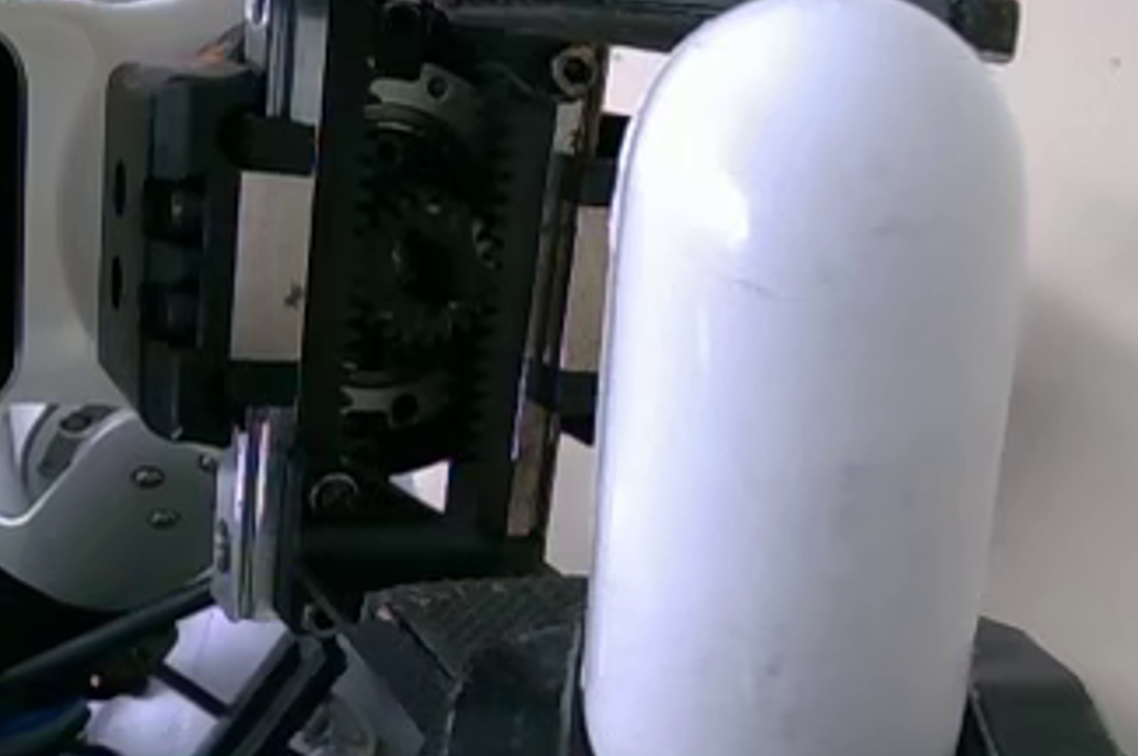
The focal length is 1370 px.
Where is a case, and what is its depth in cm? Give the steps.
Location: (810, 442)
Opposite edges: (596, 451), (997, 486)
Apparent span = √((997 - 596)² + (486 - 451)²) = 403 px
Real span ≈ 2.1 cm
Depth = focal length · real span / apparent span = 1370 · 2.1 / 403 = 7.1 cm
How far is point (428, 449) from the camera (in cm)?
16.5
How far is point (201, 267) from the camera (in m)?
0.140
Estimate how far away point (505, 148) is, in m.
0.154
